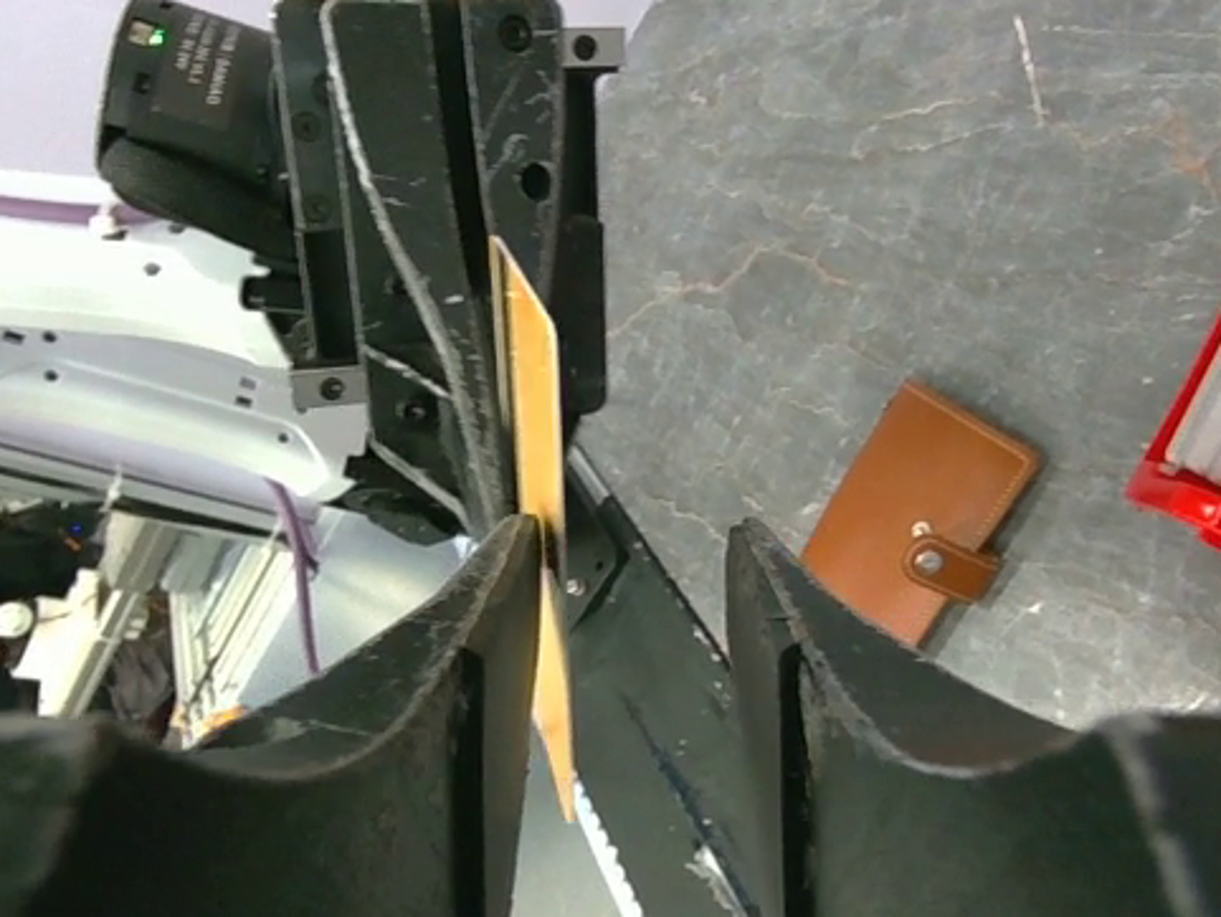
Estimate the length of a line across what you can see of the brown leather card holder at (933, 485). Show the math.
Physical size: about 7.7 cm
Edges: (847, 475), (996, 561)
Apparent size = sqrt((996 - 847)^2 + (561 - 475)^2) = 172 px
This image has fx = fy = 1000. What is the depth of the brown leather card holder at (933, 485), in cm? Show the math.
Depth = focal length * physical size / apparent size = 1000 * 7.7 / 172 = 44.8 cm
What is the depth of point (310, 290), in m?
0.240
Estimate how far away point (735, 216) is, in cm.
59.6
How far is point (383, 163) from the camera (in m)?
0.202
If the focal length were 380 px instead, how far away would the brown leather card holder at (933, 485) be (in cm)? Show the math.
Depth = focal length * physical size / apparent size = 380 * 7.7 / 172 = 17.0 cm
